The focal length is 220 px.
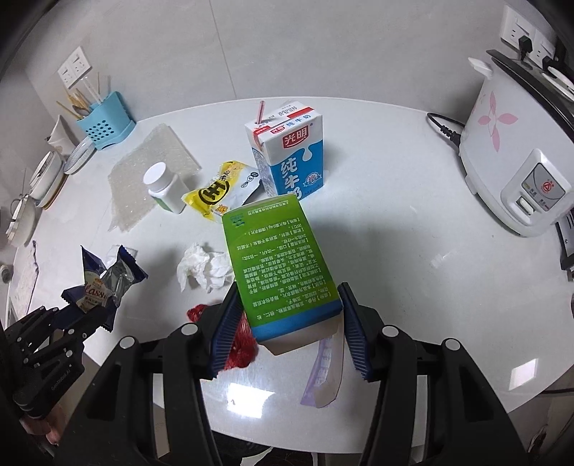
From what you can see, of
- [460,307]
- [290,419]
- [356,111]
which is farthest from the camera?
[356,111]

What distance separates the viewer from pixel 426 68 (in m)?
0.258

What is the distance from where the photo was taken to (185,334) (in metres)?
0.069

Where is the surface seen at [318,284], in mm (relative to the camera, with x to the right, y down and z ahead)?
(13, 25, 106)

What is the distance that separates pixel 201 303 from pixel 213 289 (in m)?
0.021

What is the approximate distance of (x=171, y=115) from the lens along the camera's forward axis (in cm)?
42.2

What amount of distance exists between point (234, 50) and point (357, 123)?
0.268m

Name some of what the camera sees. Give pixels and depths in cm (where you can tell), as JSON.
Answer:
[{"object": "rice cooker", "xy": [517, 151]}, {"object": "milk carton", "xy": [291, 158], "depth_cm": 20.7}, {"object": "green carton box", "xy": [278, 262], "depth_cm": 11.1}]

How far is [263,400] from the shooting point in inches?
6.73

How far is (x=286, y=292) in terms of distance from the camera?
104mm

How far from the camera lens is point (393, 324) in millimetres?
194

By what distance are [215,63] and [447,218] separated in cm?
48.2

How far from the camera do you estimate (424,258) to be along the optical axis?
221 mm

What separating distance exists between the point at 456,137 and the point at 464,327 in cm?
29.1

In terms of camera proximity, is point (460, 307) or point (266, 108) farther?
point (266, 108)

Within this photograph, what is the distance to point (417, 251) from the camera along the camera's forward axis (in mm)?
225

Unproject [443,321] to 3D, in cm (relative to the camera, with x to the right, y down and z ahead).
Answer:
(16.4, 9.6, 18.6)

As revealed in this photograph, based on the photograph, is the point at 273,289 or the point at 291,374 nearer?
the point at 273,289
